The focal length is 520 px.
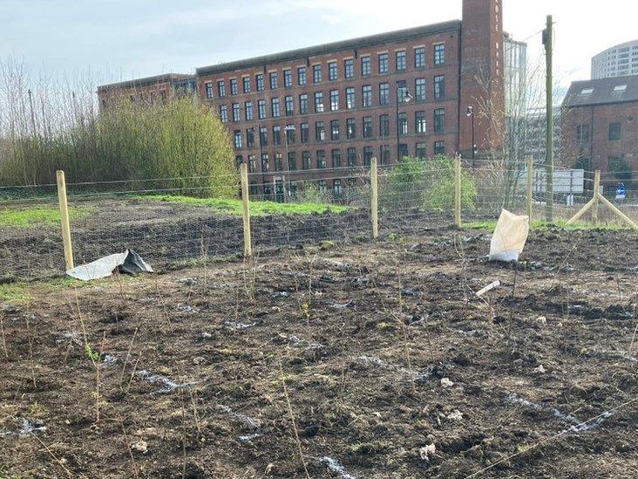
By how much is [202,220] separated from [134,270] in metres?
3.93

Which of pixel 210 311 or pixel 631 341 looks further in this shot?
pixel 210 311

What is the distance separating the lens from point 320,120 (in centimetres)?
5164

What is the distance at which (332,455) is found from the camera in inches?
98.3

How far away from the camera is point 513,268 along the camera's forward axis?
687 centimetres

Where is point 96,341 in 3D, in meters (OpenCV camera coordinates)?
(-1.89, 0.86, 4.33)

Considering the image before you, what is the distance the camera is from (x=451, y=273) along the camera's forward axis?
265 inches

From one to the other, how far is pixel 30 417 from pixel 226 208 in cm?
1193

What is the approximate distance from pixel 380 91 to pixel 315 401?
47.5m

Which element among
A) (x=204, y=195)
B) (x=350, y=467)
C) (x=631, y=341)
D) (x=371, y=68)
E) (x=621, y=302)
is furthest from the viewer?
(x=371, y=68)

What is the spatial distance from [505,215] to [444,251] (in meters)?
1.34

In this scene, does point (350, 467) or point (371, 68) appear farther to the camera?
point (371, 68)

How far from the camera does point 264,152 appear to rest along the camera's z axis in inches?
2160

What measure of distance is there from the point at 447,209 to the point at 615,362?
11.3 metres

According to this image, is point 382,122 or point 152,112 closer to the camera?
point 152,112

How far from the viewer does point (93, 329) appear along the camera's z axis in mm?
4659

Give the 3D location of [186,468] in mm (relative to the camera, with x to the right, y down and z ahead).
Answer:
(-624, 1071, 2409)

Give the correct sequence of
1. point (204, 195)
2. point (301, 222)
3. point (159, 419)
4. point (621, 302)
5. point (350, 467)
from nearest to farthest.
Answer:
1. point (350, 467)
2. point (159, 419)
3. point (621, 302)
4. point (301, 222)
5. point (204, 195)

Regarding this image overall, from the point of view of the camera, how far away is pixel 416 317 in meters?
4.72

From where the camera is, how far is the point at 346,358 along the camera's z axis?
377 centimetres

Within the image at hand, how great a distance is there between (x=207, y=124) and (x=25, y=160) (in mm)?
6879

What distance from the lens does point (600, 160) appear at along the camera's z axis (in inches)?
1765

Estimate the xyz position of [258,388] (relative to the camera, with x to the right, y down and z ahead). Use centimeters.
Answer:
(-39, 95, 327)
